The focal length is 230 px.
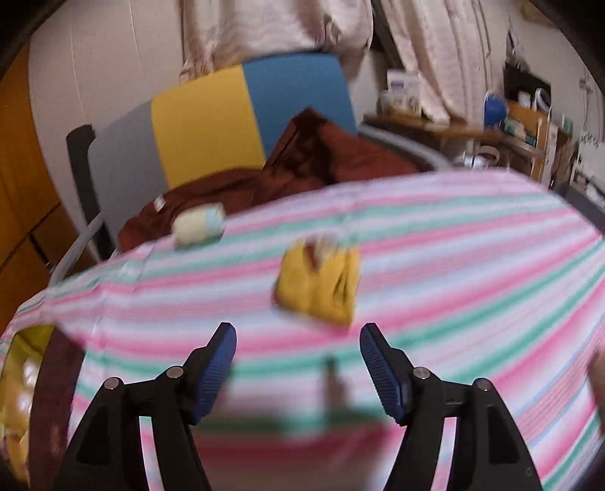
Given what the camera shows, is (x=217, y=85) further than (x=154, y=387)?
Yes

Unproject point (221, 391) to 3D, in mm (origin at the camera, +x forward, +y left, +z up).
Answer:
(147, 56, -94)

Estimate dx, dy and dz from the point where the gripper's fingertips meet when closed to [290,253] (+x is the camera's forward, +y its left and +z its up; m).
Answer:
(0.051, 0.006, 0.044)

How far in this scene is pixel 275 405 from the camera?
0.446ft

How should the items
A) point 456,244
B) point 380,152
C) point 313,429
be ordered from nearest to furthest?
1. point 313,429
2. point 456,244
3. point 380,152

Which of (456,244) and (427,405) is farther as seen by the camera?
(456,244)

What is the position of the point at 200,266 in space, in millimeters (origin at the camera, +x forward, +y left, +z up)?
(262, 116, -3)

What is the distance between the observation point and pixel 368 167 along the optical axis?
559 mm

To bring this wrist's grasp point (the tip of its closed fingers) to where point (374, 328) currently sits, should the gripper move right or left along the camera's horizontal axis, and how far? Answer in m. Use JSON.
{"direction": "right", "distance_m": 0.037}

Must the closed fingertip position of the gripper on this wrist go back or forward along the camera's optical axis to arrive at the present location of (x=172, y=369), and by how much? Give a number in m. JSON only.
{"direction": "back", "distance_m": 0.057}

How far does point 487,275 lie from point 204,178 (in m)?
0.828

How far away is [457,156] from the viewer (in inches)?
27.95

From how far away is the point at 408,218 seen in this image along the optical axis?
0.877 feet

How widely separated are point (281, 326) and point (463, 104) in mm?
1495

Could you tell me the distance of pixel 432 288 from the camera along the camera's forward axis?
0.185m

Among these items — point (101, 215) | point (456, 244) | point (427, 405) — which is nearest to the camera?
point (427, 405)

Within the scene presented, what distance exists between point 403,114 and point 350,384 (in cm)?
111.4

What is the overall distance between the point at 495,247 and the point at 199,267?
35.9 centimetres

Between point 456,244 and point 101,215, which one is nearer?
point 456,244

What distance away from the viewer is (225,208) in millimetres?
697

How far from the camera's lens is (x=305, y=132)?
0.597 meters

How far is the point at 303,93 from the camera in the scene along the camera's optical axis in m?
0.674

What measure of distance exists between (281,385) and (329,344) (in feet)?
0.156

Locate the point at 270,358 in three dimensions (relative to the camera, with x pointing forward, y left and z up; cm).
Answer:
(16.4, 2.0, -7.1)

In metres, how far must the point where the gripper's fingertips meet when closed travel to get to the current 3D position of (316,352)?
0.047

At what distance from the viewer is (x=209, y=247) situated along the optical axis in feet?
0.947

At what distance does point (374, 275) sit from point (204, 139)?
0.770 meters
